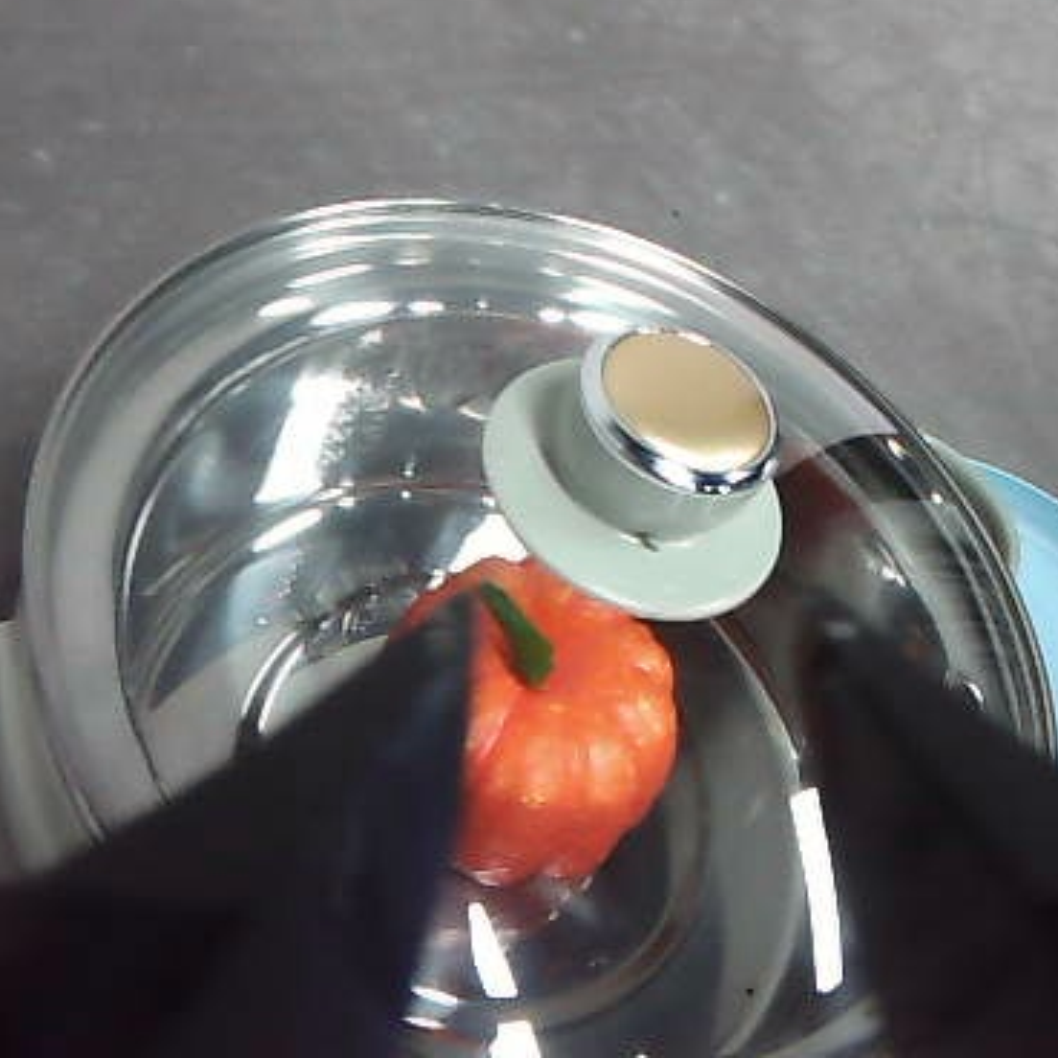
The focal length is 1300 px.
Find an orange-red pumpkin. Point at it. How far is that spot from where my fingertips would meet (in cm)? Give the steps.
Where the fingertips would meet: pixel (639, 633), depth: about 13.3 cm
Orange-red pumpkin: pixel (562, 728), depth: about 31.3 cm
Ahead = object depth - fingertip depth = 31.3 - 13.3 = 18.0 cm
Right of the fingertips: about -1.9 cm
Down from the fingertips: about 5.9 cm
Total distance = sqrt(ahead^2 + right^2 + down^2) = sqrt(18.0^2 + (-1.9)^2 + 5.9^2) = 19.0 cm
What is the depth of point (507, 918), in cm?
36.0
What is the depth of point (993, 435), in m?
0.64
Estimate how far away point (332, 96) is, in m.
0.64
